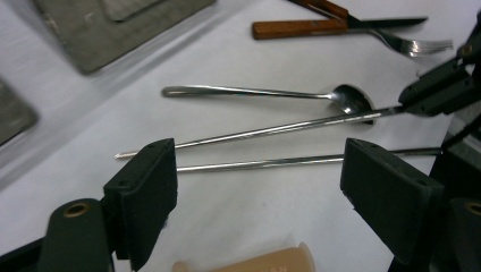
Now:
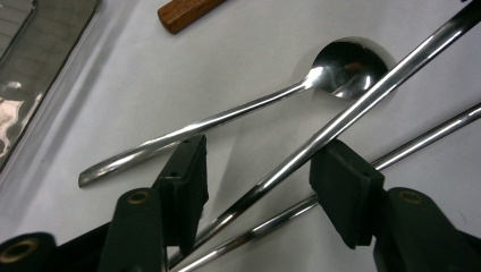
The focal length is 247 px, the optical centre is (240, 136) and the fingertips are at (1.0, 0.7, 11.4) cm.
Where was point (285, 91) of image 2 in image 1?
[314, 95]
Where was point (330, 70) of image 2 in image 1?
[344, 96]
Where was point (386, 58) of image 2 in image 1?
[373, 106]
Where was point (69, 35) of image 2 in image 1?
[186, 7]
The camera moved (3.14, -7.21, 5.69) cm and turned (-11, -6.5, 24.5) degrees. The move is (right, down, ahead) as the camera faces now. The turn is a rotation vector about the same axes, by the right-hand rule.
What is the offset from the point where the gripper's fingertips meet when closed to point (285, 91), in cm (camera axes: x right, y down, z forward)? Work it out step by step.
Match in image 1: (314, 95)
Lens distortion: small
Without the rotation = (314, 95) rotated by (11, 6.5, -24.5) degrees = (314, 6)
Parallax in y = 6 - 91 = -85 px
Pixels from centre = 6 - 136 = -130 px
Depth = (focal length * move down - pixels from centre * move ahead) / parallax = (247 * (-7.21) - (-130) * 5.69) / (-85) = (-1780.87 - (-739.7)) / (-85) = -1041.17 / (-85) = 12.2 cm
Right of the camera = (x - centre x) * depth / focal length = (285 - 240) * 12.2 / 247 = 2.2 cm
Down from the camera = (y - centre y) * depth / focal length = (91 - 136) * 12.2 / 247 = -2.2 cm
From the fingertips = (right, down, depth) - fingertips = (2.2, -2.2, 12.2) - (1.0, 0.7, 11.4) = (1.2, -2.9, 0.8) cm
Between the fingers? no
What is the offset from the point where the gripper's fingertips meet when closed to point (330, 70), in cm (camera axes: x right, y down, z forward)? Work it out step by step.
Match in image 1: (344, 96)
Lens distortion: small
Without the rotation = (344, 96) rotated by (11, 6.5, -24.5) degrees = (346, -9)
Parallax in y = -9 - 70 = -79 px
Pixels from centre = -9 - 136 = -145 px
Depth = (focal length * move down - pixels from centre * move ahead) / parallax = (247 * (-7.21) - (-145) * 5.69) / (-79) = (-1780.87 - (-825.05)) / (-79) = -955.82 / (-79) = 12.1 cm
Right of the camera = (x - centre x) * depth / focal length = (330 - 240) * 12.1 / 247 = 4.4 cm
Down from the camera = (y - centre y) * depth / focal length = (70 - 136) * 12.1 / 247 = -3.2 cm
From the fingertips = (right, down, depth) - fingertips = (4.4, -3.2, 12.1) - (1.0, 0.7, 11.4) = (3.4, -3.9, 0.7) cm
Between the fingers? no
